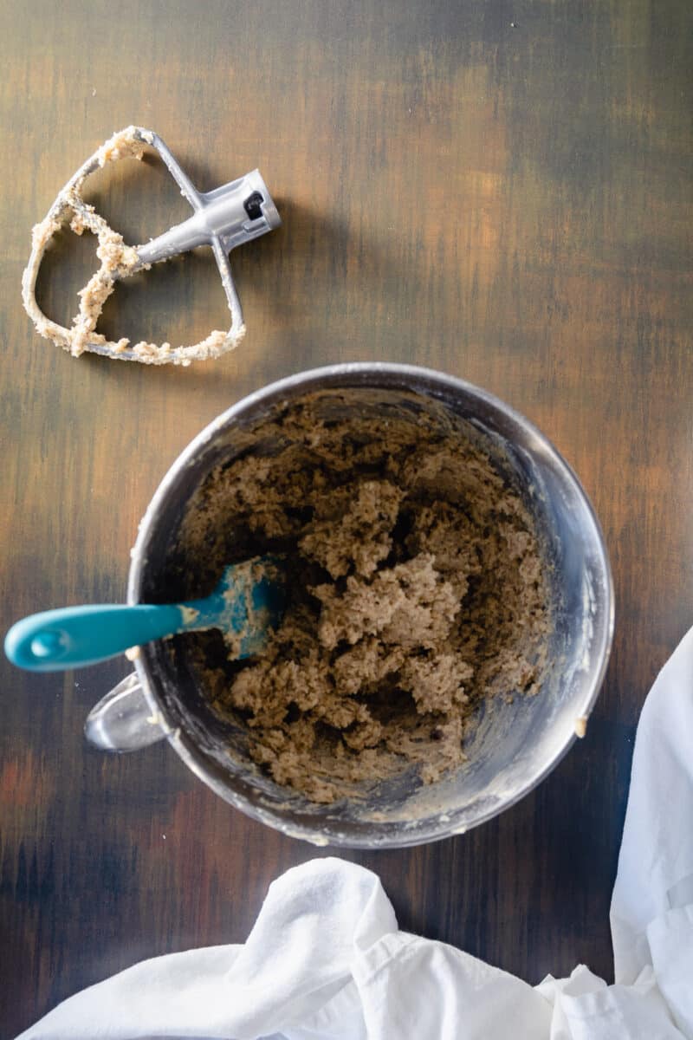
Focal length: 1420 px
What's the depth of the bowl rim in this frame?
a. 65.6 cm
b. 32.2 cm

a. 65.6 cm

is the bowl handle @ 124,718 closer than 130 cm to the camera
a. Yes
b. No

a. Yes

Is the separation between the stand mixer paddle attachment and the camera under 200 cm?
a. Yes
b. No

a. Yes

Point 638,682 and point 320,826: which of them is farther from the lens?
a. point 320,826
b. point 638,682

b. point 638,682

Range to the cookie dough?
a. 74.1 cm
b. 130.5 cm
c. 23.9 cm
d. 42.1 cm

a. 74.1 cm

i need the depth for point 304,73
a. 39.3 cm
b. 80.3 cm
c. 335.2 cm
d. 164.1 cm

b. 80.3 cm

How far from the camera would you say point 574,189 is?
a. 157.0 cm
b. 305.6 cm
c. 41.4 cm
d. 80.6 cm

d. 80.6 cm

